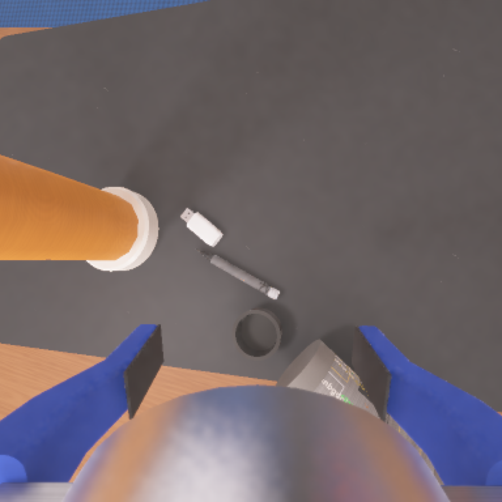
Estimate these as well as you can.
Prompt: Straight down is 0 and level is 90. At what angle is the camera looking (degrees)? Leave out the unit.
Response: 14

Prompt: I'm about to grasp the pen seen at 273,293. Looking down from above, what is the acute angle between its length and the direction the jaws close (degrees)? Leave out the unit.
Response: 28

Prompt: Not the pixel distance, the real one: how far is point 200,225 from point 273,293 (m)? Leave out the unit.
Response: 0.100

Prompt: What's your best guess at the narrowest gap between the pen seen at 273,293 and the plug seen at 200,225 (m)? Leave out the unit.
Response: 0.007

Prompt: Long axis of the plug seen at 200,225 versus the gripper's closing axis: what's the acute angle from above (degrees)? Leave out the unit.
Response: 39

